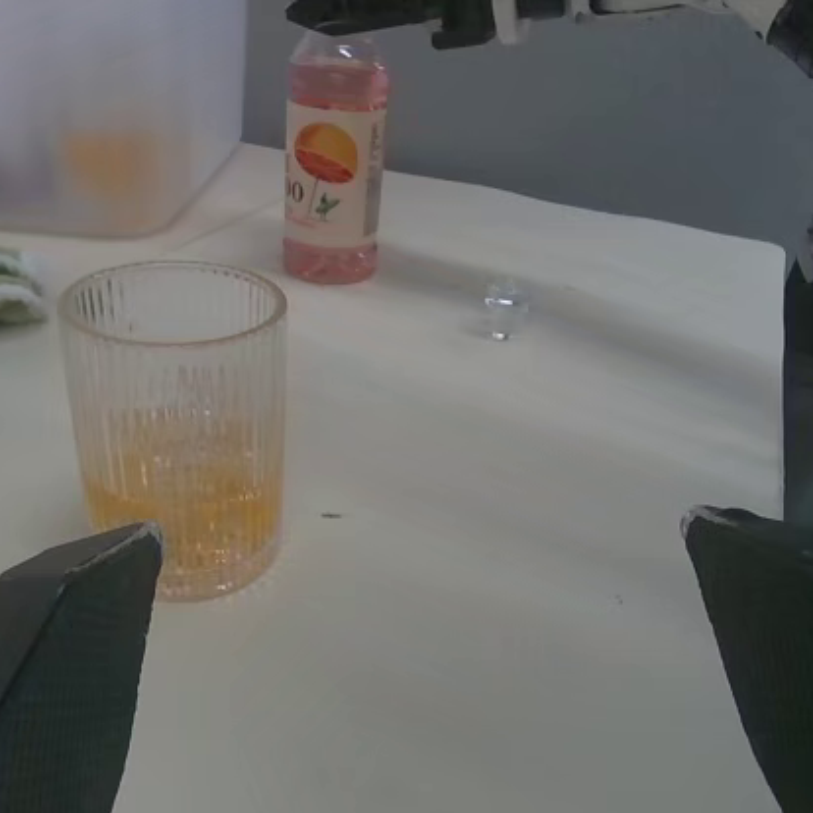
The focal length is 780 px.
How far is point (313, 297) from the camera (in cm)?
48.0
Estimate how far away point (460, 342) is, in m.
0.439
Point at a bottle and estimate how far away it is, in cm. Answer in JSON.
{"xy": [340, 83], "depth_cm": 43.4}
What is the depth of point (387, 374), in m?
0.403
